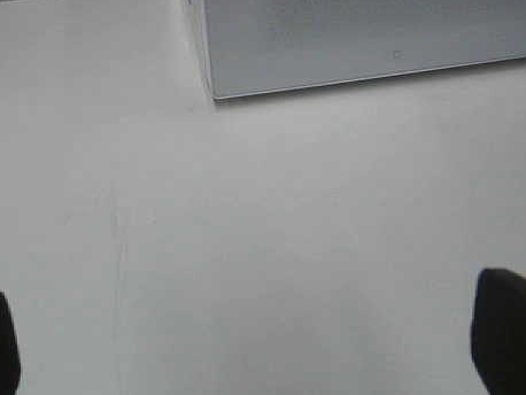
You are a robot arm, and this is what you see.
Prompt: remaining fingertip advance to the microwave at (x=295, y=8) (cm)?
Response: 37.9 cm or so.

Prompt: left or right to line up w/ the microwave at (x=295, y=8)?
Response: Right for the microwave at (x=295, y=8).

